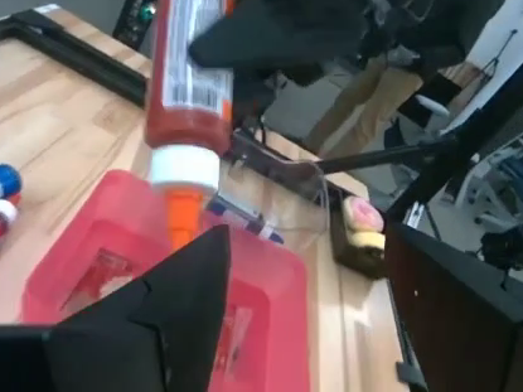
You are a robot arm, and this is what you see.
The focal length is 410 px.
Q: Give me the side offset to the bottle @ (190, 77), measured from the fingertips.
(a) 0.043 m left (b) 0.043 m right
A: a
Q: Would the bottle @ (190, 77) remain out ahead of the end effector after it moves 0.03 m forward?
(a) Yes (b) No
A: a
